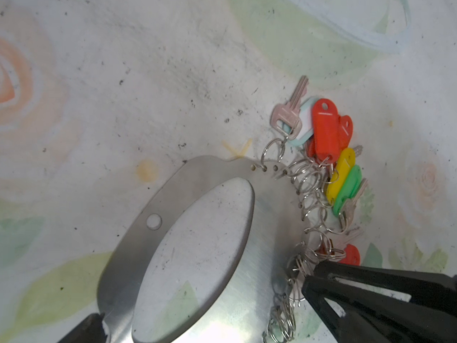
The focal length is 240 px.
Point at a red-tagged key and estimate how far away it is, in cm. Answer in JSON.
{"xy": [324, 111], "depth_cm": 19.2}
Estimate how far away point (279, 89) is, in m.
0.183
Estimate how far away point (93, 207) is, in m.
0.130
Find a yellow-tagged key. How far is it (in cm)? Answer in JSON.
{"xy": [348, 157], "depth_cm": 20.4}
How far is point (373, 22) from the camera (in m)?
0.231
